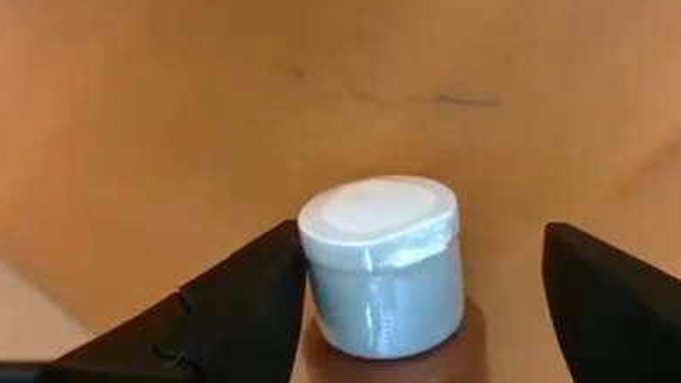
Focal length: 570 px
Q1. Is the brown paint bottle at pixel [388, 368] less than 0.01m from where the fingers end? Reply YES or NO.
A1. NO.

